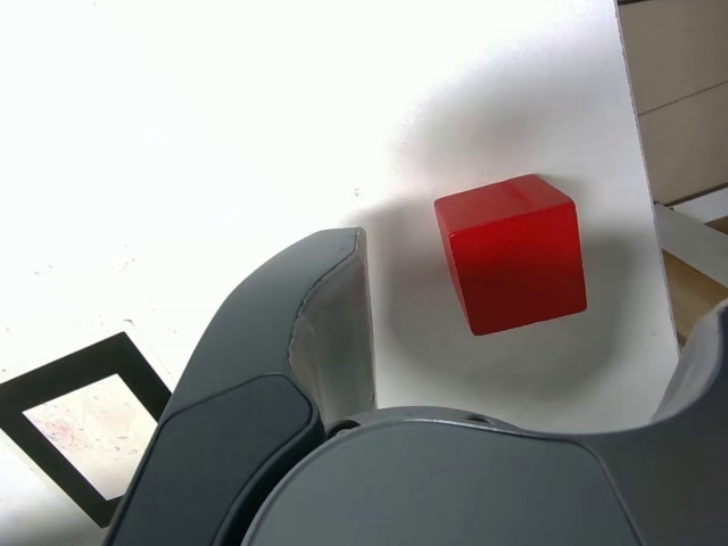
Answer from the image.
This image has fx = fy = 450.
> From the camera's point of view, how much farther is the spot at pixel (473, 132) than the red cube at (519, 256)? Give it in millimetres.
Approx. 25 millimeters.
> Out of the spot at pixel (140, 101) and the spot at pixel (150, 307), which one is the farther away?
The spot at pixel (150, 307).
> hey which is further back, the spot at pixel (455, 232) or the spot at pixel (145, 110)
The spot at pixel (145, 110).
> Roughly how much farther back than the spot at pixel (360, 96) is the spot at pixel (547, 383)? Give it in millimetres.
Approx. 48 millimeters.
